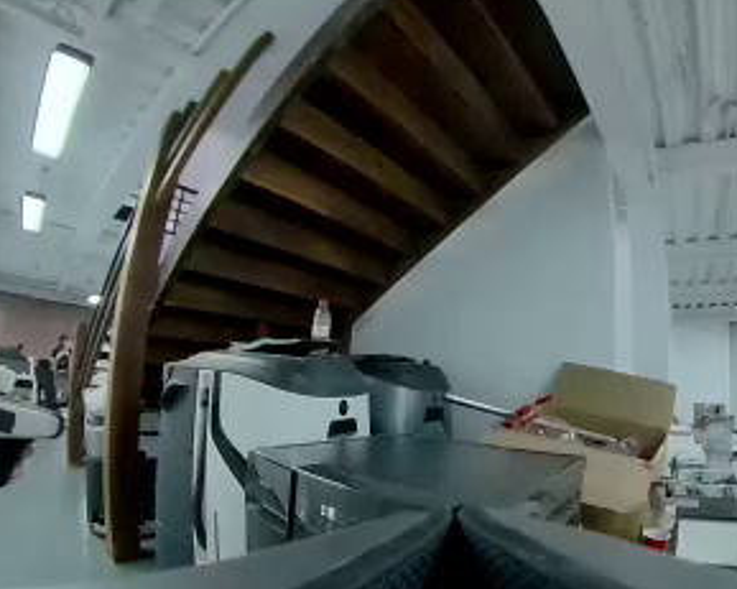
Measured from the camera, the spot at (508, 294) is 195 centimetres away.
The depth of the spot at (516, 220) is 198 centimetres.
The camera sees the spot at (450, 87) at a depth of 150 centimetres.
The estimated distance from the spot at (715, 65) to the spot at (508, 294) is 162 centimetres.
